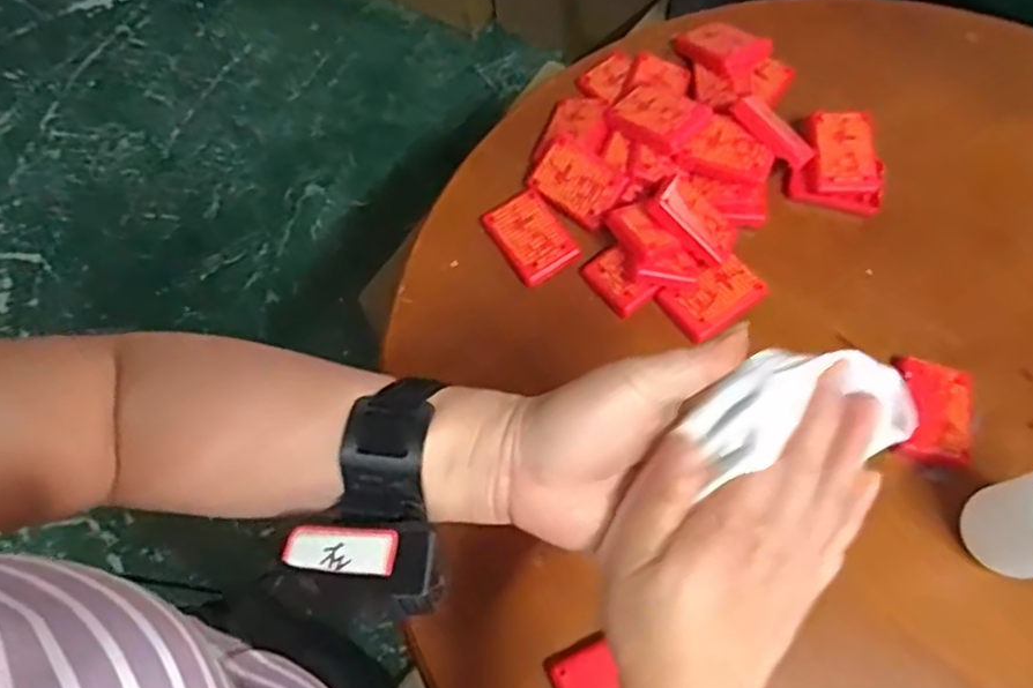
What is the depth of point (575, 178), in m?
0.638
